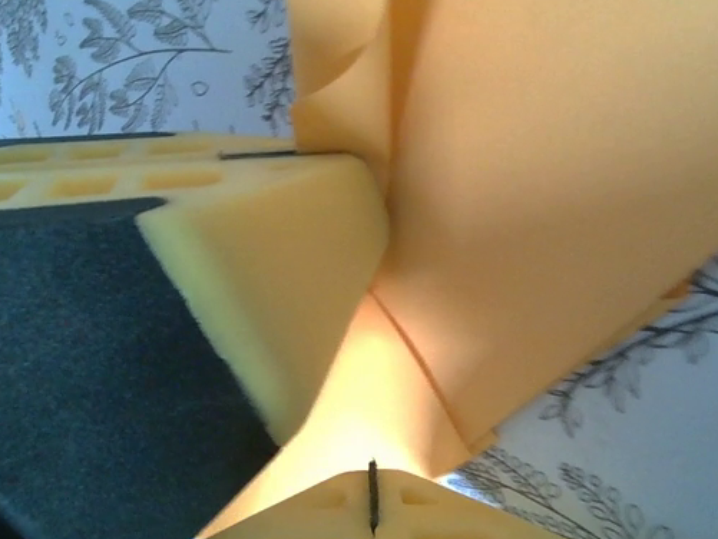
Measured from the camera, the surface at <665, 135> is 0.06 metres away.
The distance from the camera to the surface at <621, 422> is 0.07 metres.
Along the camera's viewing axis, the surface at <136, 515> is 0.07 metres out.
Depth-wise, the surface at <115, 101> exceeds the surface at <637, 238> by 0.09 metres.
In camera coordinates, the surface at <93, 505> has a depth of 0.07 metres.
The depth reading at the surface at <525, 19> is 0.07 metres.
